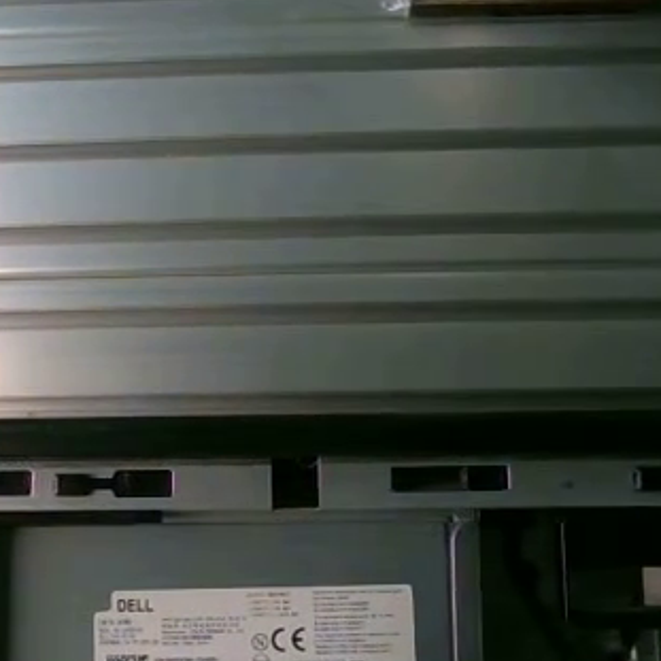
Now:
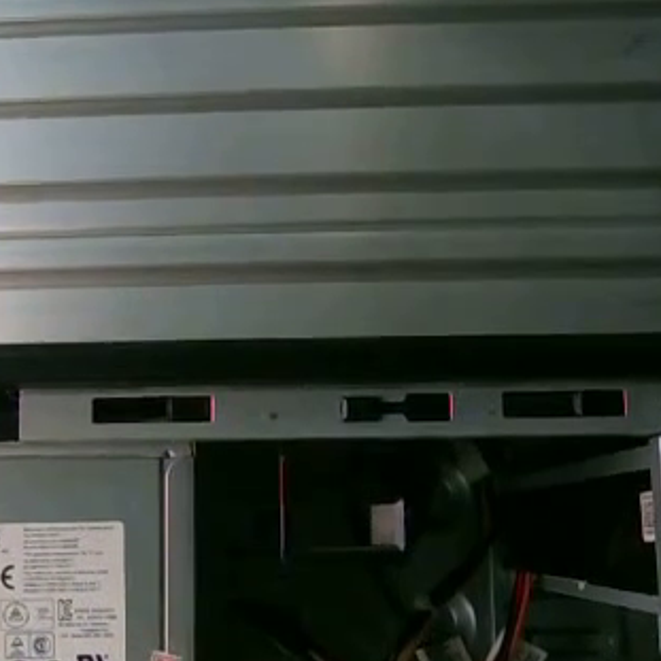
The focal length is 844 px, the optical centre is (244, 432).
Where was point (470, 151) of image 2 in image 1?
[621, 193]
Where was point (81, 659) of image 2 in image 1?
out of view
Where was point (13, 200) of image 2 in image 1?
[168, 239]
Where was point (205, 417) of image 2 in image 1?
[501, 486]
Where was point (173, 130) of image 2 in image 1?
[326, 170]
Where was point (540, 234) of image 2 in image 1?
out of view
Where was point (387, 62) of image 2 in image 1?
[537, 104]
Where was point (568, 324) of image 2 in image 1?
out of view
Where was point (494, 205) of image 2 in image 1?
[645, 245]
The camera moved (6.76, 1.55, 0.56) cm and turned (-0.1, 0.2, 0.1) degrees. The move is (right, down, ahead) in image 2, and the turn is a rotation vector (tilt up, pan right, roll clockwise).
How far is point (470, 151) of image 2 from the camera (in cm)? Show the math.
In image 1: (621, 193)
Lens distortion: small
With the camera's turn undone = (621, 193) rotated by (0.1, -0.2, -0.1) degrees = (617, 191)
Parallax in x = 617 − 470 = 147 px
Pixels from centre = 617 − 244 = 373 px
Depth = (focal length × move right − pixels from centre × move ahead) / parallax = (844 × 6.76 − 373 × 0.56) / 147 = (5705.44 − 208.88) / 147 = 5496.56 / 147 = 37.4 cm
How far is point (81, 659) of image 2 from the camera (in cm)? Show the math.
In image 1: out of view, so can't triangulate
Depth ≈ 19.4 cm
